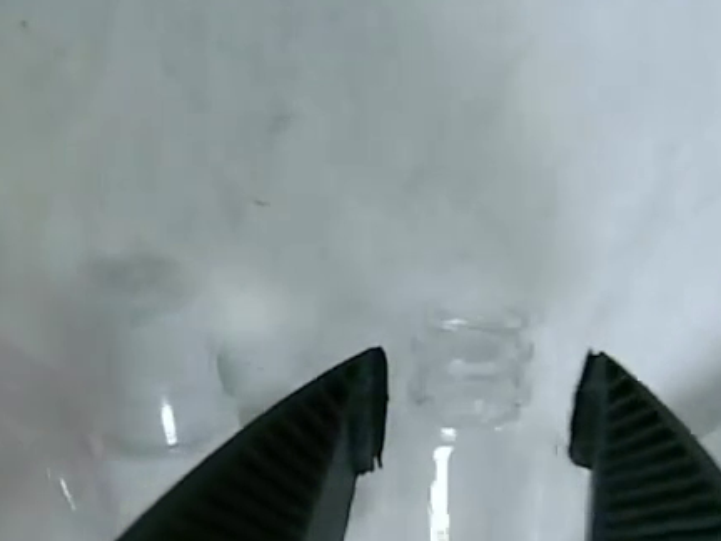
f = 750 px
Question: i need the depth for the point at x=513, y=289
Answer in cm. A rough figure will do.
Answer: The picture puts the point at x=513, y=289 at a depth of 14 cm.

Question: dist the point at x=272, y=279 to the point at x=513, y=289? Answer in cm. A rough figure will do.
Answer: From the point at x=272, y=279 to the point at x=513, y=289 it is 5 cm.

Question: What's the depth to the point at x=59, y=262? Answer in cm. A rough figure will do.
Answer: Seen from the camera, the point at x=59, y=262 lies at a depth of 14 cm.

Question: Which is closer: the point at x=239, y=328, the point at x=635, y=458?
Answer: From the camera's viewpoint, the closer of the point at x=239, y=328 and the point at x=635, y=458 is the point at x=635, y=458.

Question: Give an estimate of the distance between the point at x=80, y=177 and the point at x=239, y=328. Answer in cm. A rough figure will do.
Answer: The straight-line distance between the point at x=80, y=177 and the point at x=239, y=328 is 4 cm.

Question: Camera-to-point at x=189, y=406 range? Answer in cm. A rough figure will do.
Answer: Seen from the camera, the point at x=189, y=406 lies at a depth of 15 cm.

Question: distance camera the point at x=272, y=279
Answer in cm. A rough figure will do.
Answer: In this image, the depth of the point at x=272, y=279 is roughly 14 cm.

